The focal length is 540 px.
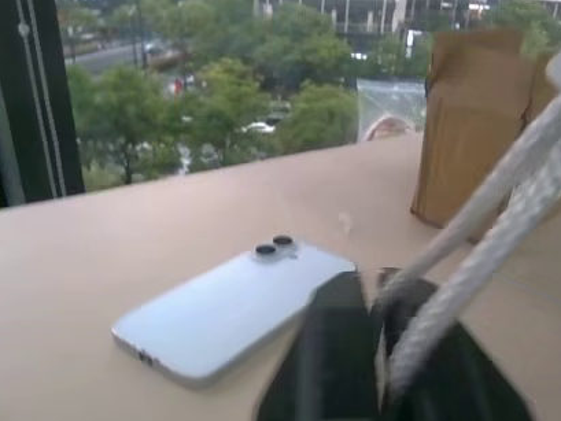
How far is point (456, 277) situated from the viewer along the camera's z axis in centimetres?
7.5

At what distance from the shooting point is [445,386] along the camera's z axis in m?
0.06

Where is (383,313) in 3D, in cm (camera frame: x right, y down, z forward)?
(1.5, 1.5, 7.5)

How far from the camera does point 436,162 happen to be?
40.9 centimetres

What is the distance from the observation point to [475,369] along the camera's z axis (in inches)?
2.49

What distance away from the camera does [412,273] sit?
8.1 centimetres

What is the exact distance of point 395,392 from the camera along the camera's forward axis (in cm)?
6.3

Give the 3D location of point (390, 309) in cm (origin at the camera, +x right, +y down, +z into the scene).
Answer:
(1.6, 1.4, 7.5)

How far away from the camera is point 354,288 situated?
0.265ft

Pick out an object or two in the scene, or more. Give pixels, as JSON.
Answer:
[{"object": "brown box", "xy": [475, 126]}, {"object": "white cord", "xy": [512, 235]}, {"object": "light blue phone", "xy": [227, 314]}]

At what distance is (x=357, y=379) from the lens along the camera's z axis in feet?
0.20

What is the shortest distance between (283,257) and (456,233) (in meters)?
0.26

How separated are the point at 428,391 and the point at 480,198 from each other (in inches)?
1.32
